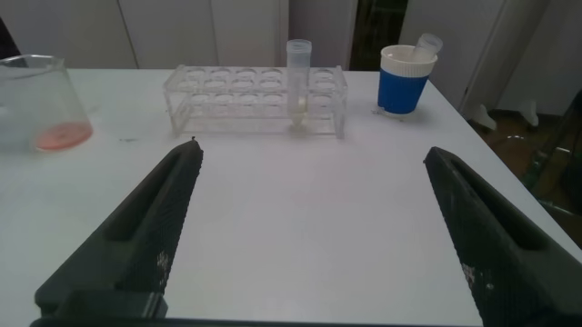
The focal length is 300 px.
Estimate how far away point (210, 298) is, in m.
0.240
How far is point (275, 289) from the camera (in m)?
0.246
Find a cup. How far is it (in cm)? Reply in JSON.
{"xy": [405, 68], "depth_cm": 40.2}
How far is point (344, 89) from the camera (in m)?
0.378
